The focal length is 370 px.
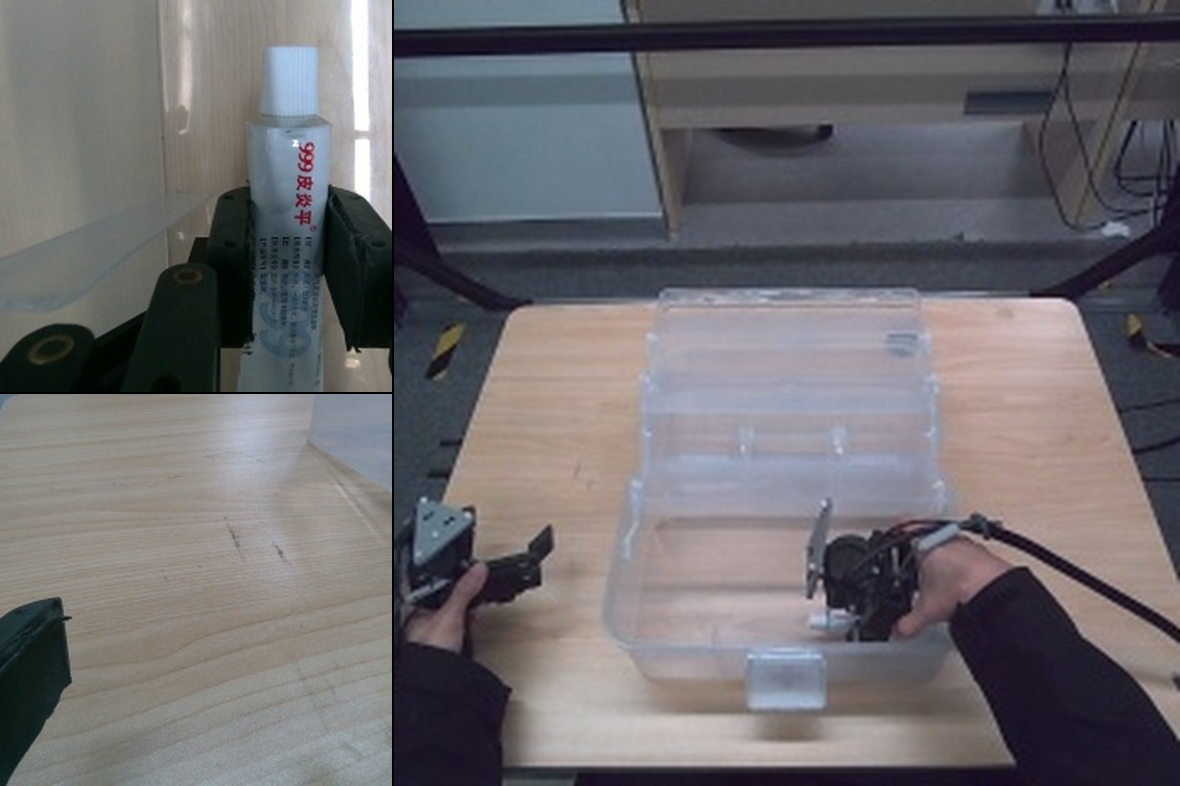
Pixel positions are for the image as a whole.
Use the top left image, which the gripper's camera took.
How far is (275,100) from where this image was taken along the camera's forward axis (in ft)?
0.279

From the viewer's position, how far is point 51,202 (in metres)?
0.144

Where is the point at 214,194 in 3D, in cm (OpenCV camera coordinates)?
(0.7, -0.1, 13.1)

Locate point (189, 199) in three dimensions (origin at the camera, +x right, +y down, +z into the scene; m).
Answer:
(-0.002, 0.001, 0.133)

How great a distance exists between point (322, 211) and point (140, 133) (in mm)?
73

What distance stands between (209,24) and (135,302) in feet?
0.333

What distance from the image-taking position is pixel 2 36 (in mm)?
138

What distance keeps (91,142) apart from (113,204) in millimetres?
23

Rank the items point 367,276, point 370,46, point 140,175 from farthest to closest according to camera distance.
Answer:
point 140,175
point 370,46
point 367,276

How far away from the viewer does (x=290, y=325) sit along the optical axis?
0.297ft

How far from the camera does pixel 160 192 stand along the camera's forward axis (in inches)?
5.32

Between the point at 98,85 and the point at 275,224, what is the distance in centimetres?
8.4

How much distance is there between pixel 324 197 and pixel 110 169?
0.081 m

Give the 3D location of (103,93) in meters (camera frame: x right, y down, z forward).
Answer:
(-0.031, -0.036, 0.134)

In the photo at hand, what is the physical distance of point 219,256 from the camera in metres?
0.076

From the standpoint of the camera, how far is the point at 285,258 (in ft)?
0.291

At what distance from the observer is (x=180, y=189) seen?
0.133 meters

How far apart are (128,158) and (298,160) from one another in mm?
71

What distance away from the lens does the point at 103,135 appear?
13.6 centimetres

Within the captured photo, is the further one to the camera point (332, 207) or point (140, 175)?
point (140, 175)

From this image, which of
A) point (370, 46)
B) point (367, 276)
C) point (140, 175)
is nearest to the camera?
point (367, 276)

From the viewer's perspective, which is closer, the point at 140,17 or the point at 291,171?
the point at 291,171

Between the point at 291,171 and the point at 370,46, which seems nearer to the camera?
the point at 291,171
